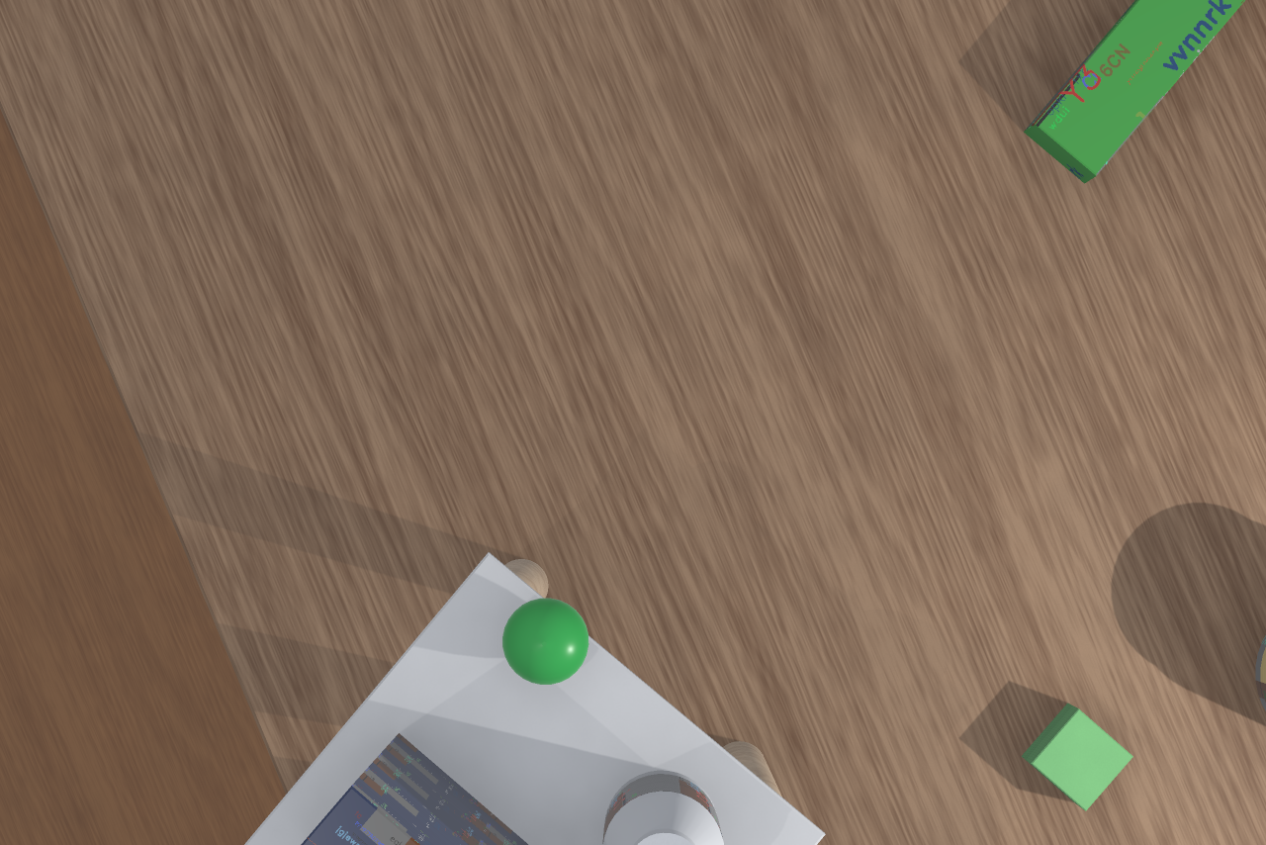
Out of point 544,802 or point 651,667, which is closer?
point 544,802

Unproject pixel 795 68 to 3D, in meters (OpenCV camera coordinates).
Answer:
(0.089, -0.194, 1.523)

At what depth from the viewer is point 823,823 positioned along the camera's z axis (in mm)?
1516

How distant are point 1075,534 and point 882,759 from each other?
0.162 meters

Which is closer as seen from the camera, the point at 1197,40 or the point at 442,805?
the point at 442,805

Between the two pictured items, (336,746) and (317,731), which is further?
(317,731)

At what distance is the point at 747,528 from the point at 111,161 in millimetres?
402

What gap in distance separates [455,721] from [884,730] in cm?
36.4

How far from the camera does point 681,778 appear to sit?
1207 mm

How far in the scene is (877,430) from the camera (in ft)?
4.986

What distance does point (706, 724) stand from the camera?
4.976 ft

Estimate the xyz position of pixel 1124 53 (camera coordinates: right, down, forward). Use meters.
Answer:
(0.262, -0.197, 1.483)

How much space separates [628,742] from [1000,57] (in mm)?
496

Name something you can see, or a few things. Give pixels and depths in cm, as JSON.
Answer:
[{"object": "block", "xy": [1077, 756], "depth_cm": 147.8}]

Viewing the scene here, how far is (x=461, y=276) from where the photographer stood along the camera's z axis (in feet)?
4.991

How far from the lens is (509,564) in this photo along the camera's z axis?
1.436 metres

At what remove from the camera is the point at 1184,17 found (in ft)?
4.866

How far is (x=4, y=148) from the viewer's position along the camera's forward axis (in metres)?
2.372
